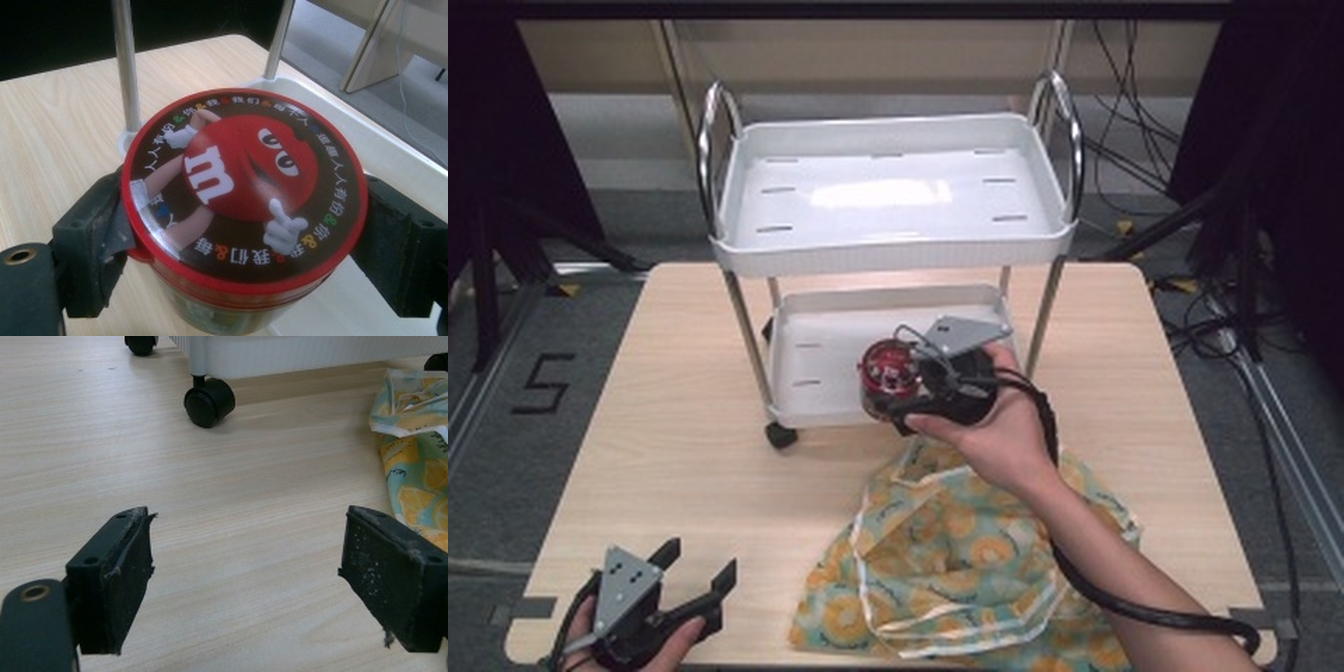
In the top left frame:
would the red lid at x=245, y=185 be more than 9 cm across no
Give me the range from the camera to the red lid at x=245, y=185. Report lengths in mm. ~78 mm
